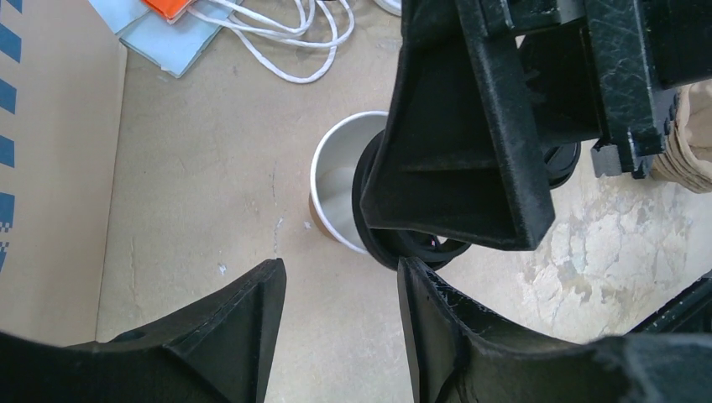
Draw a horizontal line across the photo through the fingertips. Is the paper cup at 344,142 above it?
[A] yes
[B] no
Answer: A
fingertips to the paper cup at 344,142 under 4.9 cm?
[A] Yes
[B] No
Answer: B
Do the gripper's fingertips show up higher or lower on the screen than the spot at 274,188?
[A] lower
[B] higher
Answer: A
